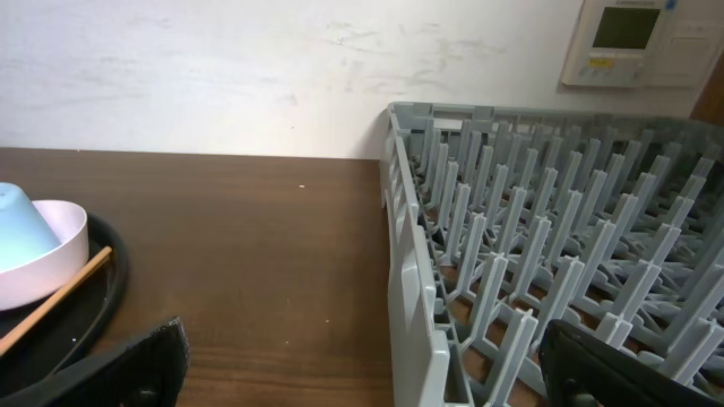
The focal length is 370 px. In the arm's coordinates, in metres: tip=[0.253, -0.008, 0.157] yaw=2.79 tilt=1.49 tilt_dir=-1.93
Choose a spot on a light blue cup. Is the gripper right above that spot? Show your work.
Light blue cup: pixel (28, 239)
Spot straight below the gripper: below the image
Offset right in the image ≈ -0.272 m
Offset up in the image ≈ 0.184 m
Image right, in the arm's axes = (cos(yaw), sin(yaw)) = (cos(2.79), sin(2.79)) = (-0.939, 0.344)
Image up, in the arm's axes = (-sin(yaw), cos(yaw)) = (-0.344, -0.939)
Move = offset right · image right + offset up · image up = -0.272 · (-0.939, 0.344) + 0.184 · (-0.344, -0.939) = (0.192, -0.266) m
New position = tip + move = (0.253, -0.008) + (0.192, -0.266) = (0.445, -0.274) m
Length of the move = √(0.192² + (-0.266)²) = 0.328 m
Lined up (within 0.02 m)? 0.328 ≥ 0.02, so no
